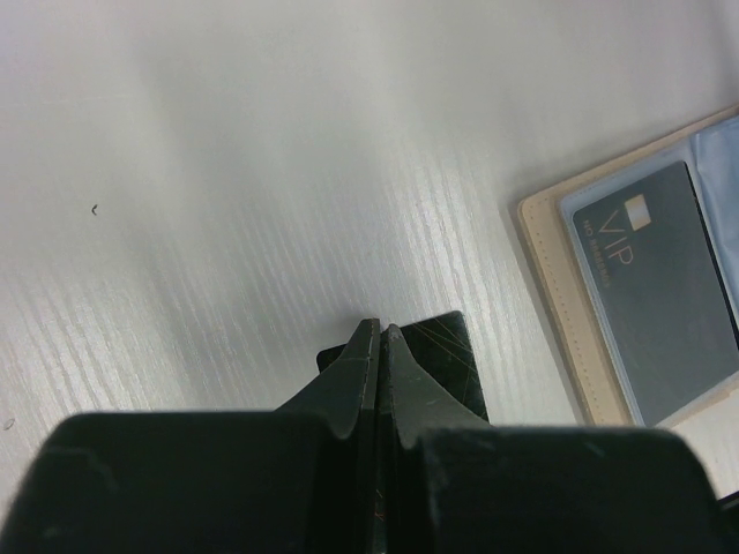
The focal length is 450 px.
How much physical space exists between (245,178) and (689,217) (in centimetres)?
15.8

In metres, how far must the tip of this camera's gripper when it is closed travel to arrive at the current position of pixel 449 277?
0.032

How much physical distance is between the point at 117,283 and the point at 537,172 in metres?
0.143

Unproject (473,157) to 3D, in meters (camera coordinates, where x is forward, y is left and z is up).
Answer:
(0.155, -0.034, 0.041)

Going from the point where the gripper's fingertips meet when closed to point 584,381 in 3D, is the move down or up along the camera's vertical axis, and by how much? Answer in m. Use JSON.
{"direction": "down", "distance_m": 0.019}

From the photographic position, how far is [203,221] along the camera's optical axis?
0.140 meters

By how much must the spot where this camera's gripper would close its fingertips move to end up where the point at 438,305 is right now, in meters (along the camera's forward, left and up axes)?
(0.006, -0.021, 0.010)

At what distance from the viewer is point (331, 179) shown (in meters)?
0.146

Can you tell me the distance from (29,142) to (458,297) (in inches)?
5.51

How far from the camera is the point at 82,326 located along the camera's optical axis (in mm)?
135

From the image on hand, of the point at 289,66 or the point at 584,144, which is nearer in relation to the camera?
the point at 289,66

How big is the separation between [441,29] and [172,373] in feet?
0.467

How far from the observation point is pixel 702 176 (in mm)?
165

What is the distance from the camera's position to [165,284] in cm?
13.9

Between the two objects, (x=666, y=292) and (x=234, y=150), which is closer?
(x=234, y=150)

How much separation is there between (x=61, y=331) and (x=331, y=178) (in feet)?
0.310

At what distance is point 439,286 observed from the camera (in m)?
0.155

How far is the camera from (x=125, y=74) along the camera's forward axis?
0.436 feet

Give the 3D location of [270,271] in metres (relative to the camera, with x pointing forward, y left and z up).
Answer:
(0.144, 0.033, 0.002)

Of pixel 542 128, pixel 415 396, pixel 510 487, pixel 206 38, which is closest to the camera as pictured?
pixel 510 487

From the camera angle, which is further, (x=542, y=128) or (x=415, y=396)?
(x=542, y=128)

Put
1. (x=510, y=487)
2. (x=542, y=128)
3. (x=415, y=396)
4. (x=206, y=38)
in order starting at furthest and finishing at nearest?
(x=542, y=128), (x=206, y=38), (x=415, y=396), (x=510, y=487)

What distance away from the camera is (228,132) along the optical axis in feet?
0.457

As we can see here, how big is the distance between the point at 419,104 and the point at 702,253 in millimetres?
119

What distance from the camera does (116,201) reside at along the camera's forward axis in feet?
0.441

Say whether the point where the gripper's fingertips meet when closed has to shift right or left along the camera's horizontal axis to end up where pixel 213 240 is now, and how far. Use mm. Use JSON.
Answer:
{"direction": "left", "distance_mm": 52}

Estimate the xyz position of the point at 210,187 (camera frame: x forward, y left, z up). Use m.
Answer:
(0.139, 0.051, 0.028)
